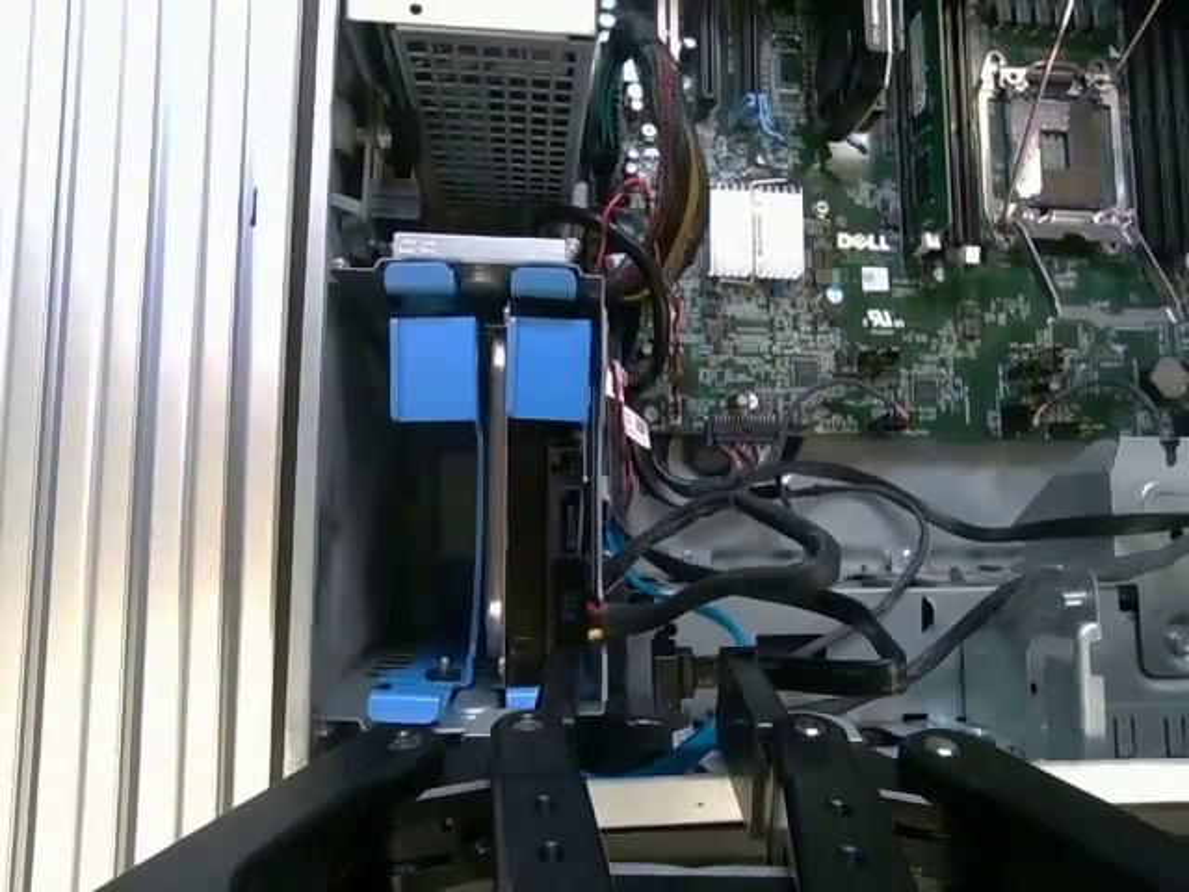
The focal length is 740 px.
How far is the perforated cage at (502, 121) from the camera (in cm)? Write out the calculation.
Actual size ≈ 5.0 cm
Edge pixels: (418, 117), (581, 126)
Size in pixels = √((581 - 418)² + (126 - 117)²) = 163 px
Distance = focal length · actual size / size in pixels = 740 · 5.0 / 163 = 22.7 cm
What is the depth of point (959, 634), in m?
0.233
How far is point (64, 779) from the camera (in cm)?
30.4
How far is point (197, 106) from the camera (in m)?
0.341
